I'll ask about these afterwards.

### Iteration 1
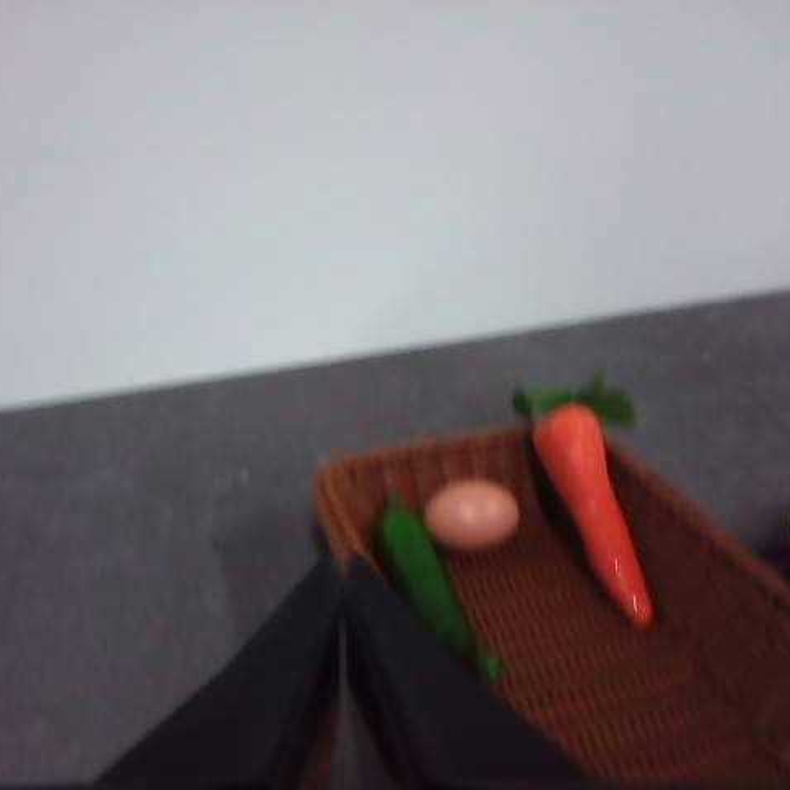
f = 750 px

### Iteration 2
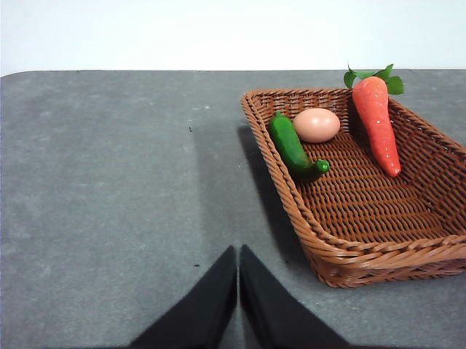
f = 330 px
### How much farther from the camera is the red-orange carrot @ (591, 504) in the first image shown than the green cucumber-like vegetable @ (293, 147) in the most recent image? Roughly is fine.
8 cm

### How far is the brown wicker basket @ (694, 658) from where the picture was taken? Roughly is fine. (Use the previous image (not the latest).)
38 cm

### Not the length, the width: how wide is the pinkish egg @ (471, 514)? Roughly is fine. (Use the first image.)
6 cm

